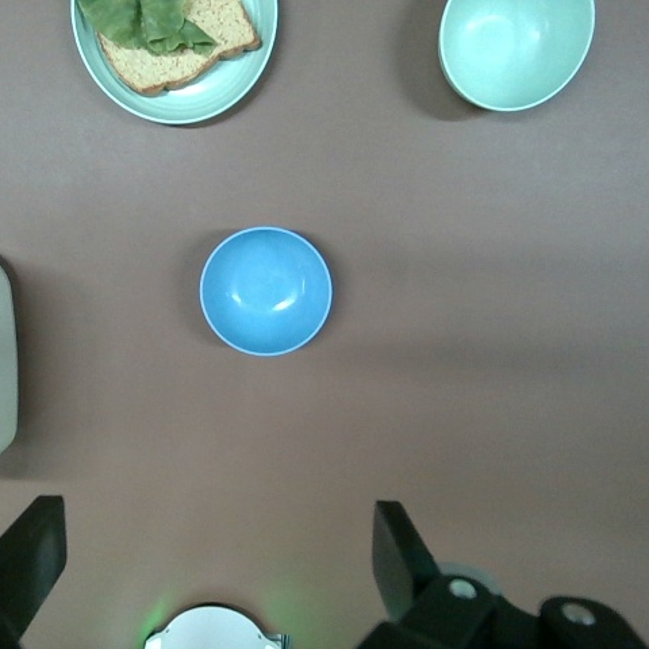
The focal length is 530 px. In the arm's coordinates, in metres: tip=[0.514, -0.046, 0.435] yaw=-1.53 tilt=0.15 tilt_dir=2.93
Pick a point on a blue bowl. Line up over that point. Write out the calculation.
Blue bowl: at (265, 277)
Spot straight below the gripper: (257, 297)
Gap right in the picture ≈ 0.009 m
Gap up in the picture ≈ 0.022 m
Picture right, in the arm's axes = (cos(yaw), sin(yaw)) = (cos(-1.53), sin(-1.53)) = (0.041, -0.999)
Picture up, in the arm's axes = (-sin(yaw), cos(yaw)) = (0.999, 0.041)
Move = gap right * picture right + gap up * picture up = 0.009 * (0.041, -0.999) + 0.022 * (0.999, 0.041) = (0.022, -0.008) m
Target = tip + move = (0.514, -0.046) + (0.022, -0.008) = (0.536, -0.054) m
Distance to move = sqrt(0.022^2 + (-0.008)^2) = 0.023 m
Lined up to begin with (within 0.02 m)? 0.023 >= 0.02, so no
